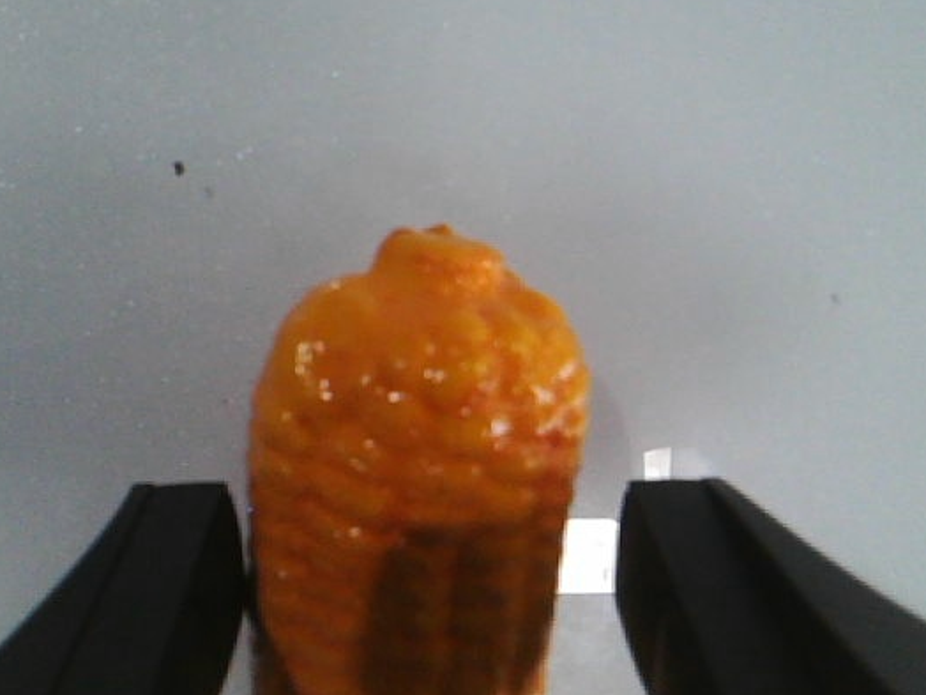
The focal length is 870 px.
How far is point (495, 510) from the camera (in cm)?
10.0
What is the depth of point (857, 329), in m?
0.142
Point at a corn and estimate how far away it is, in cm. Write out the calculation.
Position in the image: (421, 421)
Opposite edges: (251, 492), (571, 492)
Size in the image = 571 − 251 = 320 px
True size ≈ 3.9 cm
Distance from the camera = focal length × true size ÷ size in the image = 870 × 3.9 ÷ 320 = 10.6 cm
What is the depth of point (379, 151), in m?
0.136
